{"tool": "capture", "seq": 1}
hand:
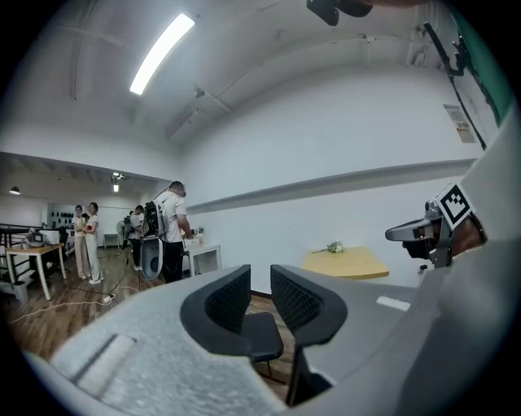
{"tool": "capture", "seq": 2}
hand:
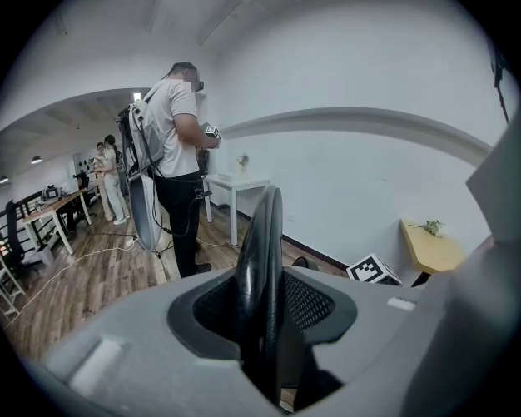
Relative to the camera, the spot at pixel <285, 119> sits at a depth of 122 cm.
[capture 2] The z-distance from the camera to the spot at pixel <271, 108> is 114 cm.
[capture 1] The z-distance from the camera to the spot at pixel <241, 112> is 180 cm.
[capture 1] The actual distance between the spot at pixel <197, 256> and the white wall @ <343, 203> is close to 270 cm.
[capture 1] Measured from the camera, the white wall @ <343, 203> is 118 cm away.
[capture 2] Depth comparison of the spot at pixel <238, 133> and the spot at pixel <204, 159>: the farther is the spot at pixel <204, 159>.
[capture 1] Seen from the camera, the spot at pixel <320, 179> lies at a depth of 122 cm.
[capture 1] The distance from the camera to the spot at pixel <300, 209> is 140 cm.
